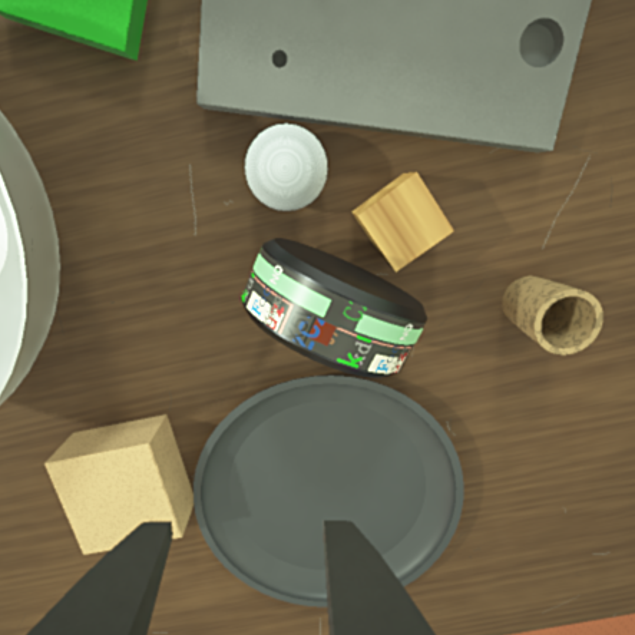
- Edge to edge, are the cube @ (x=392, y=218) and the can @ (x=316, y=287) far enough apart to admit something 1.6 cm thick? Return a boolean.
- False
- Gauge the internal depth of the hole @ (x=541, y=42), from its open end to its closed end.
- 0.9 cm
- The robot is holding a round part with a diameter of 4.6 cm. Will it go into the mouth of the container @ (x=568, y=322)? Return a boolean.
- False
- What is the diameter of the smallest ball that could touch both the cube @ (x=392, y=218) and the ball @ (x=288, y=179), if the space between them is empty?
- 2.1 cm
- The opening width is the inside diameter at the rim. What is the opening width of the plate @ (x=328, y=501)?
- 15.9 cm
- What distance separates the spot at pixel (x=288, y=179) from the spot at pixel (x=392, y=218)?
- 5.2 cm
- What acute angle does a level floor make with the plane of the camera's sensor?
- 15°
